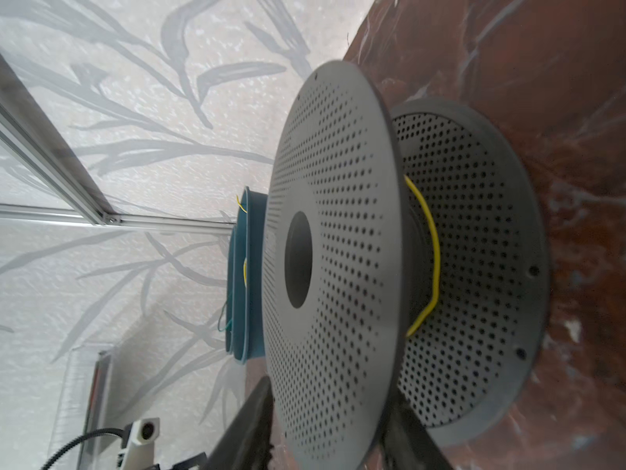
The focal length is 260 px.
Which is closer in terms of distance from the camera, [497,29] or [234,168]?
[497,29]

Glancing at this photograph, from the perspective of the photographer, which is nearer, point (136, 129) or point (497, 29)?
point (497, 29)

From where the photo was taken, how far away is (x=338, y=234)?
0.354 feet

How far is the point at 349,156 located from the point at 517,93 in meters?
0.078

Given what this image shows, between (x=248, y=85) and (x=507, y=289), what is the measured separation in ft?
1.197

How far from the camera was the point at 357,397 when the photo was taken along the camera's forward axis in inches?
3.49

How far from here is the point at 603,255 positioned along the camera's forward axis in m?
0.082

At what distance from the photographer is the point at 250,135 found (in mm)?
455

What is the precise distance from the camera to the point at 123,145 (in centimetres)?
47.4

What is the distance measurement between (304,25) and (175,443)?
89.8 centimetres

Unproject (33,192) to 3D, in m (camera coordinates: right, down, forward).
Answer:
(-0.631, -0.090, 0.621)

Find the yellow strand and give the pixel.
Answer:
(438, 261)

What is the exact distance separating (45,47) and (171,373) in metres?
0.699

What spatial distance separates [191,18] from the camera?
0.912 feet

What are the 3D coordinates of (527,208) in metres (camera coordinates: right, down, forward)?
(0.085, -0.010, 0.101)

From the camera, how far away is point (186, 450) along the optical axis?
70.2 centimetres

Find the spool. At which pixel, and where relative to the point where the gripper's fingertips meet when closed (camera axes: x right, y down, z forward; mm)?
(334, 204), offset (7, -63, 18)

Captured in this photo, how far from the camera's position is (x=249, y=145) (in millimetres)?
480

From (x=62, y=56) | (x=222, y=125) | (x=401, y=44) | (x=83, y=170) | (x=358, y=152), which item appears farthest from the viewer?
(x=83, y=170)
